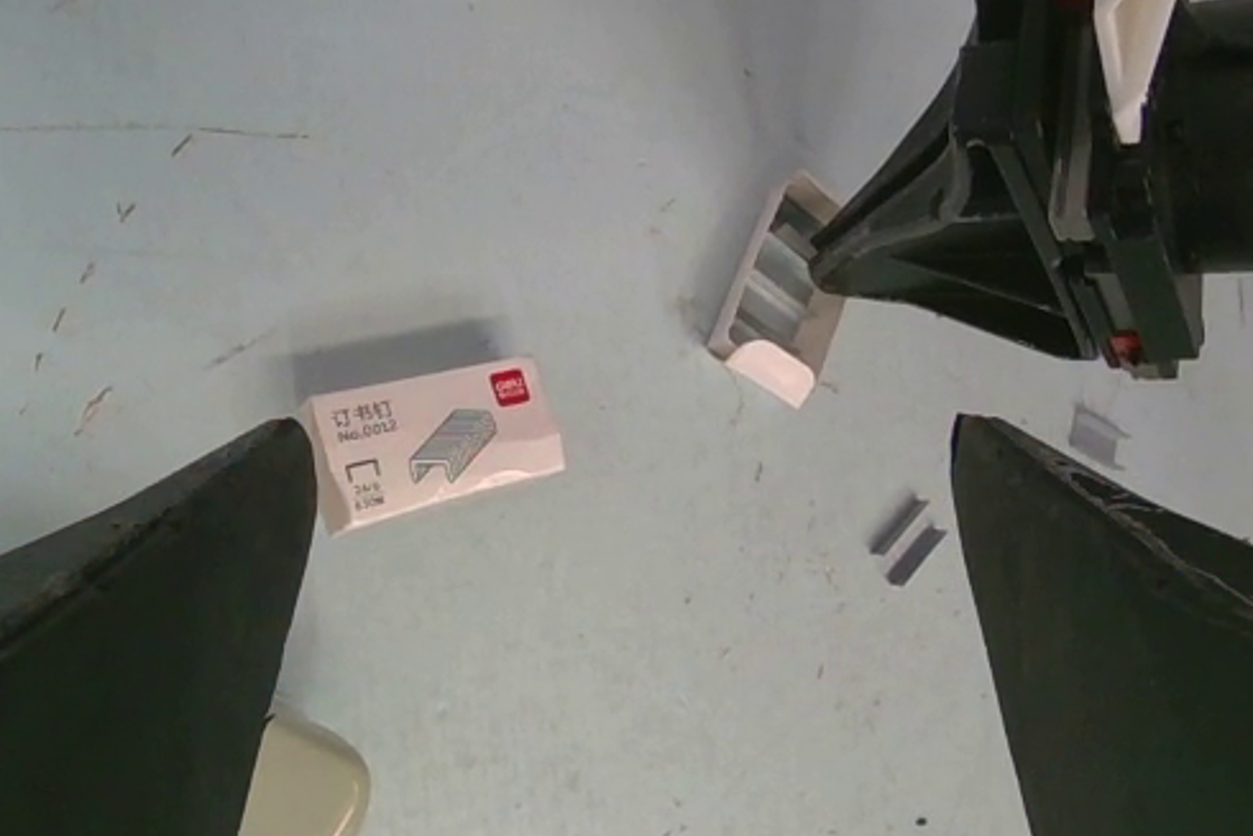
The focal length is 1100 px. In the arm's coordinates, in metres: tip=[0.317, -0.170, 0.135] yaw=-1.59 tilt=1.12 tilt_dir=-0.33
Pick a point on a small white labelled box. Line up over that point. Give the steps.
Small white labelled box: at (430, 438)
Going straight down, the gripper lands at: (377, 456)
Offset right in the picture ≈ 0.013 m
Offset up in the picture ≈ 0.004 m
Picture right, in the arm's axes = (cos(yaw), sin(yaw)) = (cos(-1.59), sin(-1.59)) = (-0.019, -1.000)
Picture up, in the arm's axes = (-sin(yaw), cos(yaw)) = (1.000, -0.019)
Move = offset right × picture right + offset up × picture up = 0.013 × (-0.019, -1.000) + 0.004 × (1.000, -0.019) = (0.004, -0.013) m
New position = tip + move = (0.317, -0.170) + (0.004, -0.013) = (0.321, -0.183) m
Length of the move = √(0.004² + (-0.013)²) = 0.014 m
Lined up to begin with (within 0.02 m)? 0.014 < 0.02, so yes
